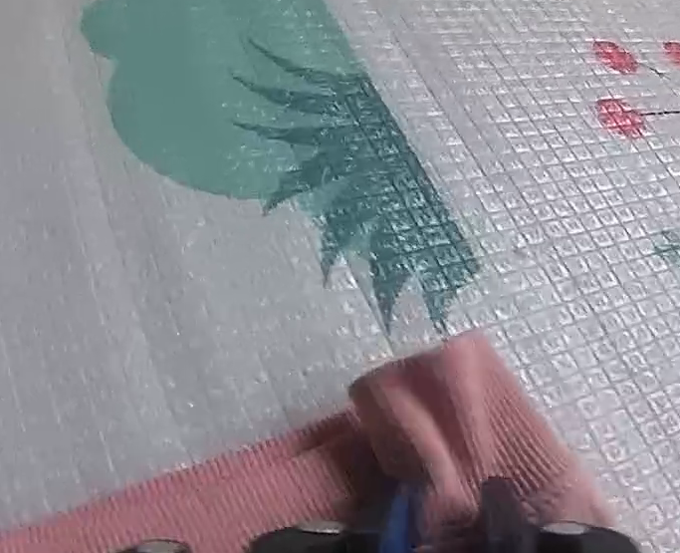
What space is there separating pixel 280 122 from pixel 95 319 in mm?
93

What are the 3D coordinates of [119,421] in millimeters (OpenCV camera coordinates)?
(-54, 34, 171)

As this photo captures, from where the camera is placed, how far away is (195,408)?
7.02 inches

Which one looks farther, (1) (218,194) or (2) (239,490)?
(1) (218,194)

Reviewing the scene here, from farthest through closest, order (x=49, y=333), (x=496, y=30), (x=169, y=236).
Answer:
(x=496, y=30) → (x=169, y=236) → (x=49, y=333)

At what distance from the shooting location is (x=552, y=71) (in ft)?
0.978

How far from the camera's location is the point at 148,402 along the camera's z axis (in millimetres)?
176

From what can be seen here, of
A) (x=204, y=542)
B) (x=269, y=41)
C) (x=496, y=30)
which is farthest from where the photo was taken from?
(x=496, y=30)

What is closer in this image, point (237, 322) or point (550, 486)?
point (550, 486)

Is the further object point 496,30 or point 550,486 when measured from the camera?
point 496,30

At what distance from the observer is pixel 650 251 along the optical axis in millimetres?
250

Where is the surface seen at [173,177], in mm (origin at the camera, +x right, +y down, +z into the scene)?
(-50, -29, 216)

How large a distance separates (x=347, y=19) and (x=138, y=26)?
8.2cm

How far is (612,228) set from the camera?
252mm

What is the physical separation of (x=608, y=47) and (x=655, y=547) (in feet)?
0.774

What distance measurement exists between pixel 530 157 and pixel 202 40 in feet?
0.412

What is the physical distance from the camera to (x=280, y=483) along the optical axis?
6.48 inches

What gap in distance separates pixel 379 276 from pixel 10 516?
0.121 metres

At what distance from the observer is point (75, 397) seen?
17.2 centimetres

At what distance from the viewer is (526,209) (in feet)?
0.804

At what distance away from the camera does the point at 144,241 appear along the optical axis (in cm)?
20.1

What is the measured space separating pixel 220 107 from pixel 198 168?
0.093ft

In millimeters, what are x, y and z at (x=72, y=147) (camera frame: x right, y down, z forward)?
(-82, -39, 213)
